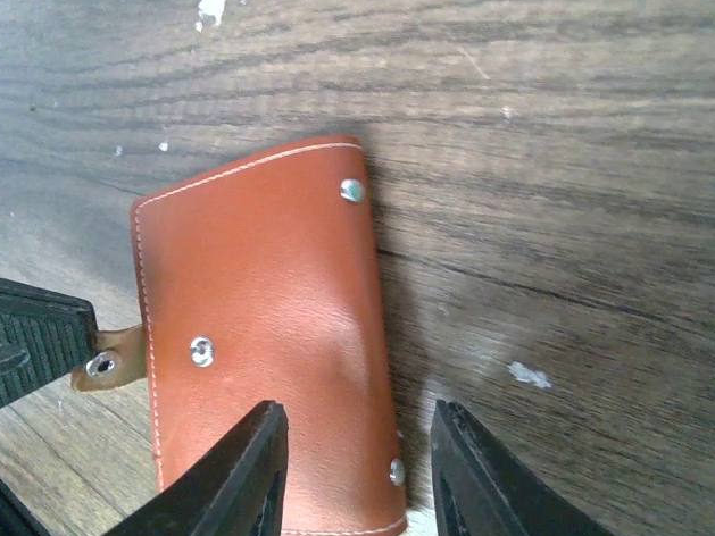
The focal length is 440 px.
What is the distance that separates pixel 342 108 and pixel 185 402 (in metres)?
0.099

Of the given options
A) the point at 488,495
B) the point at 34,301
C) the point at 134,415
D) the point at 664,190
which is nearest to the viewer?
the point at 488,495

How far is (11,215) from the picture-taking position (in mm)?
252

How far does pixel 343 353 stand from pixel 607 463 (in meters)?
0.063

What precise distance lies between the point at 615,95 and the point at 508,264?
0.043 meters

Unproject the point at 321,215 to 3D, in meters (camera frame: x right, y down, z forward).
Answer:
(-0.009, -0.014, 0.115)

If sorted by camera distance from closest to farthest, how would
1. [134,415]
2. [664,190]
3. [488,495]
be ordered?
[488,495]
[664,190]
[134,415]

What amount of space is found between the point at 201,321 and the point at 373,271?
0.054m

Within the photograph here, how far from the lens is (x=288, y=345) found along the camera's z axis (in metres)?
0.116

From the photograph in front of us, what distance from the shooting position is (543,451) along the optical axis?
4.01 inches

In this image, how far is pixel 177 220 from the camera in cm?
13.6

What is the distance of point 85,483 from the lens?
8.09 inches

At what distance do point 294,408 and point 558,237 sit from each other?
77 millimetres

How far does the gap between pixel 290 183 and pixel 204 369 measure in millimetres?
59

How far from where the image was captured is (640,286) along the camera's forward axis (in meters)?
0.093

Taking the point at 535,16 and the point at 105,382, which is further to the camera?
the point at 105,382

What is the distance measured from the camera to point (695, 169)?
88 millimetres

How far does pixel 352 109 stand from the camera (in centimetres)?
13.1

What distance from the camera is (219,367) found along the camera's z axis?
0.125 m

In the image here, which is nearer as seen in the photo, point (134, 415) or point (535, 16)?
point (535, 16)

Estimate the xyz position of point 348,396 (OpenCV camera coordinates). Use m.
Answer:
(-0.002, 0.032, 0.110)

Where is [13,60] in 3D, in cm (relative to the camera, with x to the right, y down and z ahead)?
(-20.2, -12.2, 25.5)

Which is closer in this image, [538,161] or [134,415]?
[538,161]
